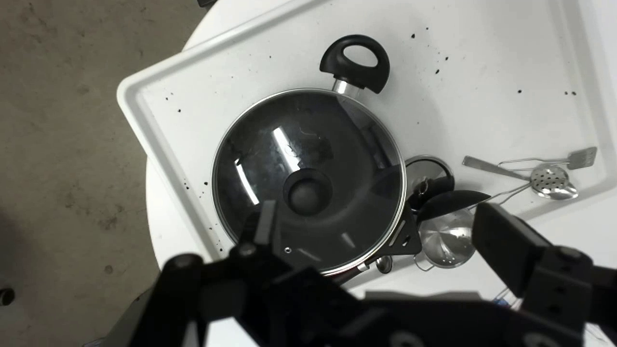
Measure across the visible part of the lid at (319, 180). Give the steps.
Real size ~ 24.9 cm
Endpoints: (222, 140), (400, 214)
Size in pixels = sqrt((400 - 222)**2 + (214 - 140)**2) = 193 px
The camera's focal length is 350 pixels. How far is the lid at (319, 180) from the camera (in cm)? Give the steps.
Distance from the camera = focal length * real size / size in pixels = 350 * 24.9 / 193 = 45.2 cm
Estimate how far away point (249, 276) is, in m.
0.103
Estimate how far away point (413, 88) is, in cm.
52.6
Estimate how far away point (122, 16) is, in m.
1.231
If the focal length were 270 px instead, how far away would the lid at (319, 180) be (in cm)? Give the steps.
Distance from the camera = focal length * real size / size in pixels = 270 * 24.9 / 193 = 34.8 cm
